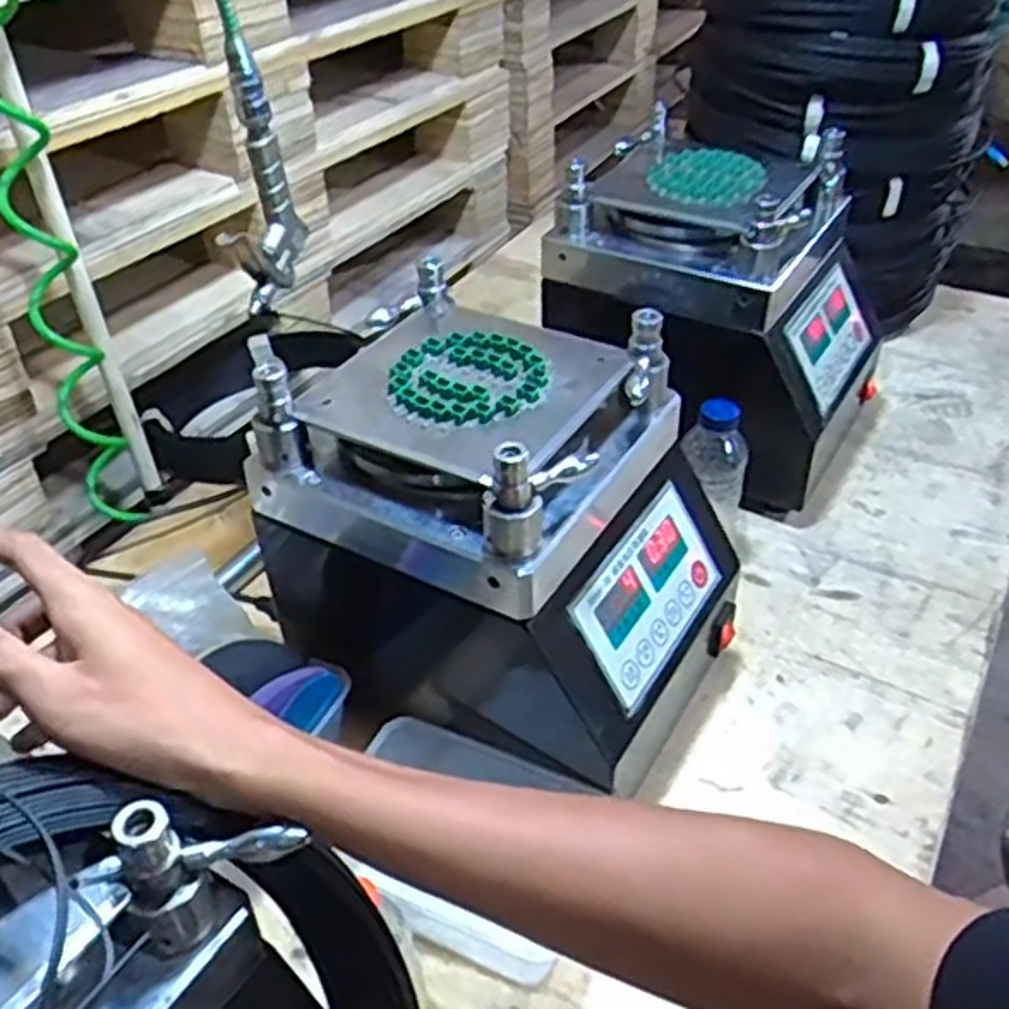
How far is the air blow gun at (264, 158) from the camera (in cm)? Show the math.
Endpoints: (225, 45), (294, 283)
Physical size ≈ 17.3 cm
Apparent size = √((294 - 225)² + (283 - 45)²) = 248 px
Focal length ≈ 970 px
Depth = focal length × physical size / apparent size = 970 × 17.3 / 248 = 67.7 cm
